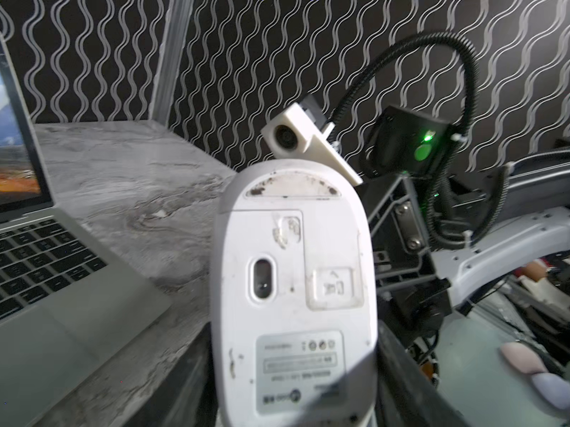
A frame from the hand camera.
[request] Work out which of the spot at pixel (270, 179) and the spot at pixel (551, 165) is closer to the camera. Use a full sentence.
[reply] Depth-wise, of the spot at pixel (270, 179) and the spot at pixel (551, 165), the nearer is the spot at pixel (270, 179).
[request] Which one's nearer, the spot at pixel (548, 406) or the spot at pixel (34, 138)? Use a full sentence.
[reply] Between the spot at pixel (548, 406) and the spot at pixel (34, 138), the lens is nearest to the spot at pixel (34, 138).
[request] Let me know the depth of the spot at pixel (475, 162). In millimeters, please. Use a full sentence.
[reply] In camera coordinates, the spot at pixel (475, 162) has a depth of 524 mm.
